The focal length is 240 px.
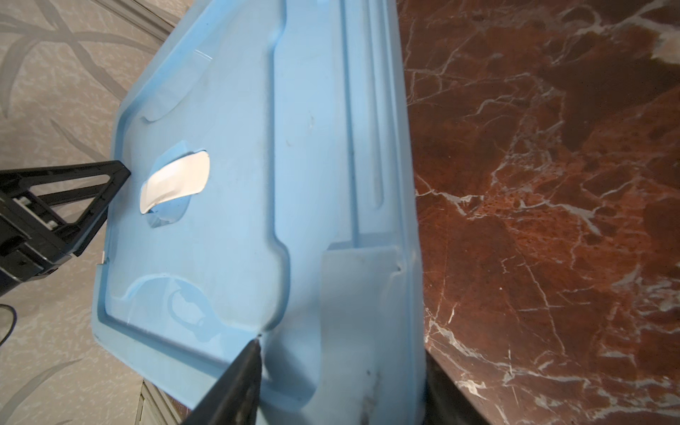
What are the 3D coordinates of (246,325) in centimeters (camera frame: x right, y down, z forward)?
(-4.0, 4.9, 11.3)

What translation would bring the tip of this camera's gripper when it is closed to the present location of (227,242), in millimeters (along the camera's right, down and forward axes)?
(-55, -36, 36)

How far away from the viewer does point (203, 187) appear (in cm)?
15.3

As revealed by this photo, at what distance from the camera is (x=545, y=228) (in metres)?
0.195

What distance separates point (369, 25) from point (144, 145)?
23.5 centimetres

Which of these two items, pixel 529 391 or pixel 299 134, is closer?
pixel 299 134

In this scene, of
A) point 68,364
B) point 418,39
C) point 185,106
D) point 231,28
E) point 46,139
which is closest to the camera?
point 231,28

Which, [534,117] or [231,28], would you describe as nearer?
[231,28]

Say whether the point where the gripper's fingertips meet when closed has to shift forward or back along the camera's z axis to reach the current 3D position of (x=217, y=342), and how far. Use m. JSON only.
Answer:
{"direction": "forward", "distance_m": 0.032}

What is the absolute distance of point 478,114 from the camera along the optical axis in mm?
230

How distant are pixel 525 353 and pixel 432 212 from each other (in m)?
0.131

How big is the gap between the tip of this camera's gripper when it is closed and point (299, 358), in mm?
12

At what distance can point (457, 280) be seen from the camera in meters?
0.228

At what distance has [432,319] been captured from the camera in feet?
0.776

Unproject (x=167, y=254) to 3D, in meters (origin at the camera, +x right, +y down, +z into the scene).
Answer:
(-0.117, 0.027, 0.172)

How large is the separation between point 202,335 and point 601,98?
31.9 centimetres

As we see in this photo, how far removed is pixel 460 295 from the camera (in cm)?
22.5

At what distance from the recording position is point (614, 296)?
170 millimetres

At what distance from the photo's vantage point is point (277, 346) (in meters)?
0.102

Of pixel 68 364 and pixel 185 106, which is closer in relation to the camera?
pixel 185 106

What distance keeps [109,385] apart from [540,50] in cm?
93.3

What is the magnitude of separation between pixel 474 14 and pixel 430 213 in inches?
7.55

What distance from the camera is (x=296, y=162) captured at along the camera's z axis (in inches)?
4.24

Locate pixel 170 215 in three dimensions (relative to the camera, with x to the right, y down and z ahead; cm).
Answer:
(-12.0, 0.1, 17.9)

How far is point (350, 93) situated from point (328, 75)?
18mm

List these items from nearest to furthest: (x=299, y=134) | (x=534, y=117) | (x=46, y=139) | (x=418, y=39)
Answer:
(x=299, y=134) < (x=534, y=117) < (x=418, y=39) < (x=46, y=139)

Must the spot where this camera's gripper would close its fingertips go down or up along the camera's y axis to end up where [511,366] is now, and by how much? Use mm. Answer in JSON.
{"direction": "down", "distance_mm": 68}
